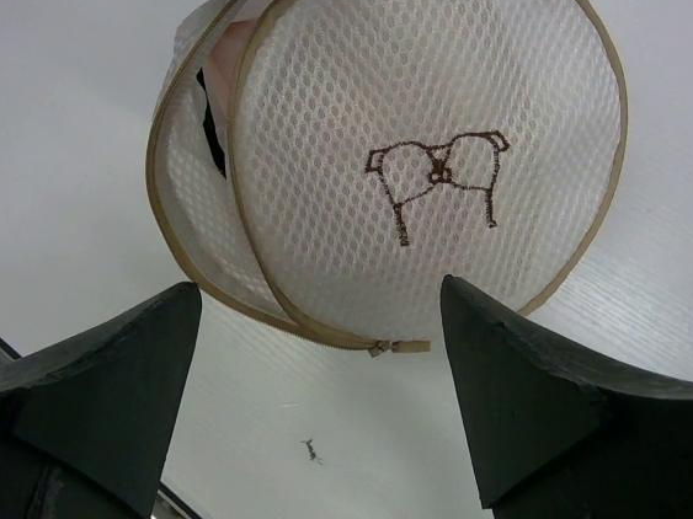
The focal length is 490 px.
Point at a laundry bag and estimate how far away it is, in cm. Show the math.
Location: (392, 112)
Opposite edges: (164, 88), (617, 183)
Apparent span = √((617 − 164)² + (183 − 88)²) = 463 px
Physical span ≈ 18.5 cm
Distance from the camera = focal length × physical span / apparent span = 490 × 18.5 / 463 = 19.6 cm
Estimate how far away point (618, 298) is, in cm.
25.3
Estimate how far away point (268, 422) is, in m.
0.284
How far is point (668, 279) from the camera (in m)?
0.249
